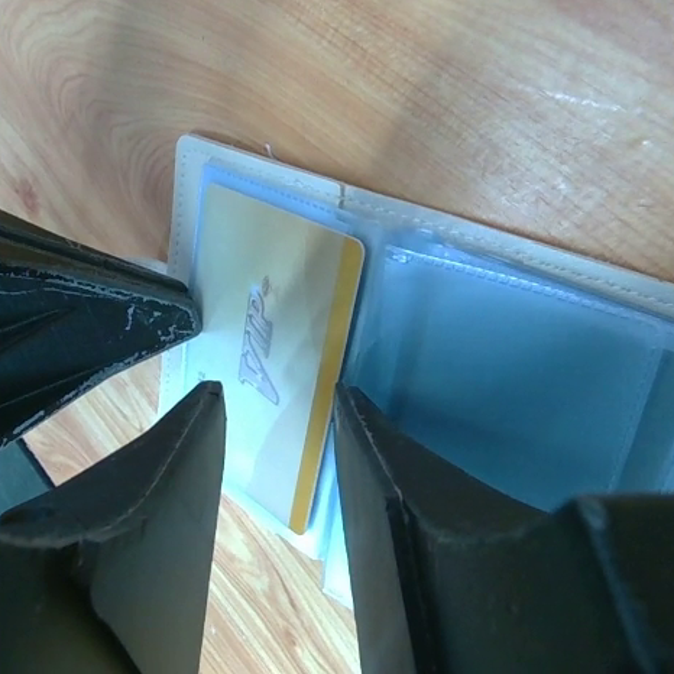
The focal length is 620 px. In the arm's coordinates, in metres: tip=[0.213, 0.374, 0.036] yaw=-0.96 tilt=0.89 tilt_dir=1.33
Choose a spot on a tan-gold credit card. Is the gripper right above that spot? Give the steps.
Tan-gold credit card: pixel (279, 265)
Where the gripper would land: (309, 377)
Offset right in the image ≈ -0.010 m
Offset up in the image ≈ 0.029 m
Image right, in the arm's axes = (cos(yaw), sin(yaw)) = (cos(-0.96), sin(-0.96)) = (0.574, -0.819)
Image up, in the arm's axes = (-sin(yaw), cos(yaw)) = (0.819, 0.574)
Move = offset right × image right + offset up × image up = -0.010 × (0.574, -0.819) + 0.029 × (0.819, 0.574) = (0.018, 0.025) m
Goal = tip + move = (0.213, 0.374) + (0.018, 0.025) = (0.231, 0.399) m
Distance to move = √(0.018² + 0.025²) = 0.031 m
Lined up (within 0.02 m)? 0.031 ≥ 0.02, so no
